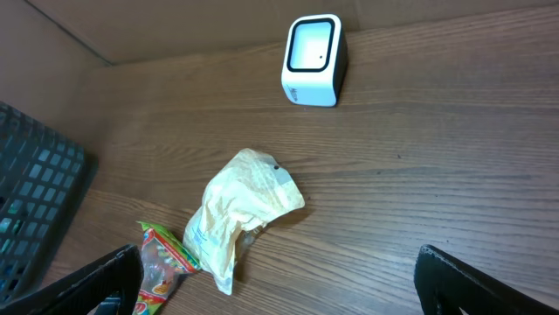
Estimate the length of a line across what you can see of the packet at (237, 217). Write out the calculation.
Physical span: about 18.2 cm
Opposite edges: (200, 262), (279, 167)
Apparent span = sqrt((279 - 200)^2 + (262 - 167)^2) = 124 px
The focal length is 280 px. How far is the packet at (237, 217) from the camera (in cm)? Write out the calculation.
Depth = focal length * physical span / apparent span = 280 * 18.2 / 124 = 41.1 cm
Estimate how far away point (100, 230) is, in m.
0.588
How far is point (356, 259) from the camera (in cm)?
36.2
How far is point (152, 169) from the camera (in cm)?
60.0
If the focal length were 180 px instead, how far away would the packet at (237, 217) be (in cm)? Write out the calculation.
Depth = focal length * physical span / apparent span = 180 * 18.2 / 124 = 26.4 cm
